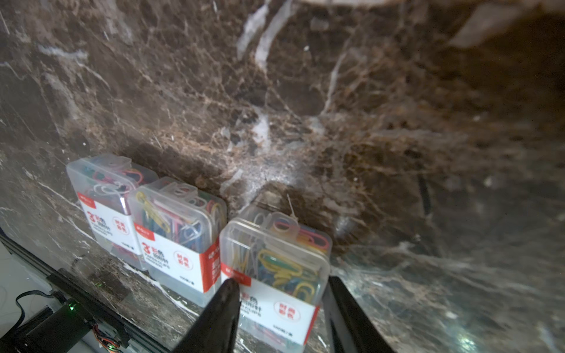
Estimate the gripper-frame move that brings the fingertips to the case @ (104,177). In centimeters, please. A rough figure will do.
left 11 cm; up 3 cm; forward 4 cm

